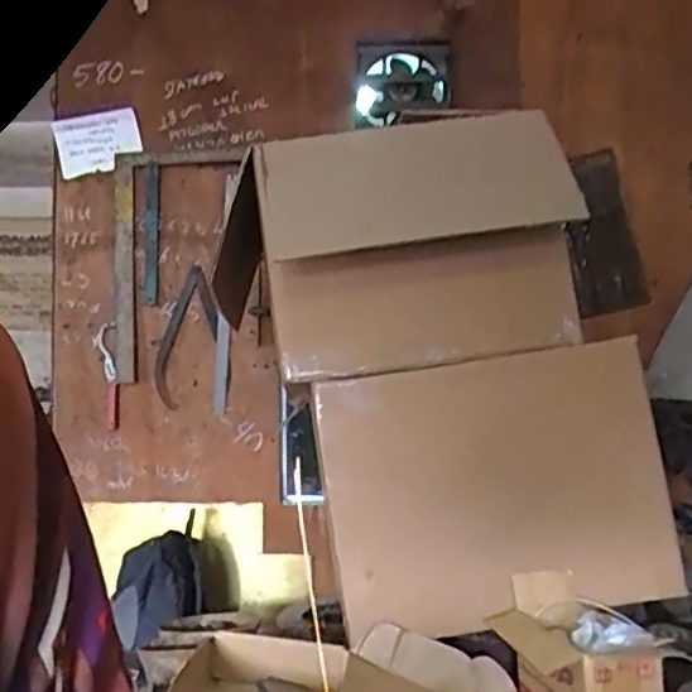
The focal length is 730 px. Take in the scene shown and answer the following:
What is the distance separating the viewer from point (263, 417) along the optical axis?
1830 millimetres

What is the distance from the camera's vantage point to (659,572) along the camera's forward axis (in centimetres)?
114.6

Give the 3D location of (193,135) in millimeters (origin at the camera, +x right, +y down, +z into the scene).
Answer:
(-371, -512, 1768)

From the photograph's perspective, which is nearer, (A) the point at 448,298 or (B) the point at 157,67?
(A) the point at 448,298

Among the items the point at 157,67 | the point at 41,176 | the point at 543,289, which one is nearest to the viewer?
the point at 543,289

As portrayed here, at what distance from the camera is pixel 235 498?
184.0 centimetres

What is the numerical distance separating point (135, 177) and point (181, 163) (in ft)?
0.38

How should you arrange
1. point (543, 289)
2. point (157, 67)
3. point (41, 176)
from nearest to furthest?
point (543, 289) → point (157, 67) → point (41, 176)

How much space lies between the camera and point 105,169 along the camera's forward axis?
1.78 m

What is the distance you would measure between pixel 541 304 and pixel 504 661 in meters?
0.56

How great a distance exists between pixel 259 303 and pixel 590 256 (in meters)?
0.90

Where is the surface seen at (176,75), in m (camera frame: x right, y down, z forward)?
(-0.413, -0.659, 1.765)

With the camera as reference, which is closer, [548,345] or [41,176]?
[548,345]

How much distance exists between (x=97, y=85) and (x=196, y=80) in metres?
0.26

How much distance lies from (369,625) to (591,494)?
45.3cm

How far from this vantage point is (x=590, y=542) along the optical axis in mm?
1196

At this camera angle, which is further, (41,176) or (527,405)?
(41,176)

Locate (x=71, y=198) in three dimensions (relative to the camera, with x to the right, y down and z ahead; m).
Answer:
(-0.678, -0.363, 1.792)

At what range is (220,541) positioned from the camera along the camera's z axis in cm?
183.4

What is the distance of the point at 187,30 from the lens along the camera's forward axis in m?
1.76

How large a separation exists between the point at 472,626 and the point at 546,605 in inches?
4.63

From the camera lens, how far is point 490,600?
3.617 feet

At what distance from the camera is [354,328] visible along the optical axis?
4.046 ft
